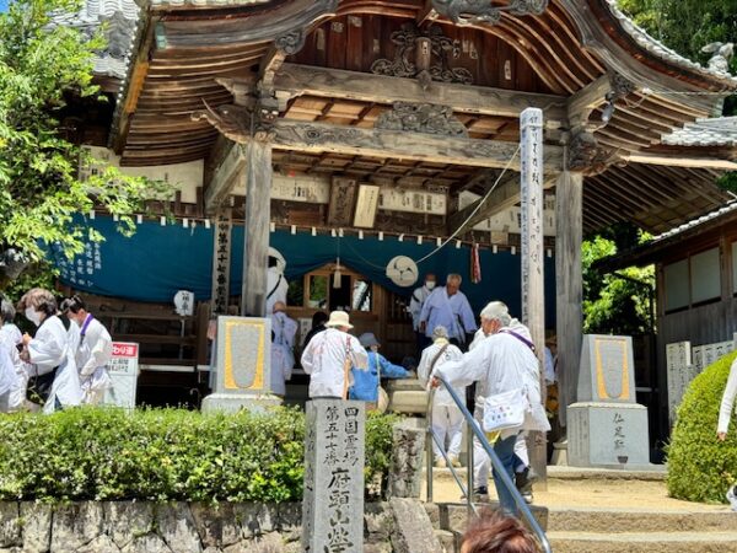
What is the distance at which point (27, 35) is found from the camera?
1207cm

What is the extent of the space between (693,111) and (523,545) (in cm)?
1099

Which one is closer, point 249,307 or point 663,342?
point 249,307

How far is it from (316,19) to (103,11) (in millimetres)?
8022

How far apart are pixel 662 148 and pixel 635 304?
23.2 feet

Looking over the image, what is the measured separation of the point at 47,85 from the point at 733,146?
34.5 ft

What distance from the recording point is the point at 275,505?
26.6 feet

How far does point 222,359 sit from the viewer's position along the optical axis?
35.3ft

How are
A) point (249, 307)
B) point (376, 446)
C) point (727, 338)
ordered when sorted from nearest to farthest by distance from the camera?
point (376, 446)
point (249, 307)
point (727, 338)

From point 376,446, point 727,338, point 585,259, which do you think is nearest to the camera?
point 376,446

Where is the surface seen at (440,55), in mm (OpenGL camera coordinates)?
(948, 2910, -12742)

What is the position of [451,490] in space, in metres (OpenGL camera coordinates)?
(0.84, -2.17, -9.79)

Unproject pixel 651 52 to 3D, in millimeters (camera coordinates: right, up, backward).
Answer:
(3496, 2768, -11922)

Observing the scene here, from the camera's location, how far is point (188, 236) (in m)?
15.6

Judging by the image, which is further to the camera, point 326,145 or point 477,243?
point 477,243

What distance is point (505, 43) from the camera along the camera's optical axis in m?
13.1

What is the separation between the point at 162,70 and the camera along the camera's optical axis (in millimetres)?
11062

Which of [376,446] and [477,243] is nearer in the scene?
[376,446]

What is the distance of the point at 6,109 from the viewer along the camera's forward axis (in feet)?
36.2

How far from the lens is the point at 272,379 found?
14102 mm

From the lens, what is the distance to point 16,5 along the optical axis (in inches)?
467

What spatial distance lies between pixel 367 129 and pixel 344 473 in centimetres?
623

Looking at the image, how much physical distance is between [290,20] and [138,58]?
1761mm
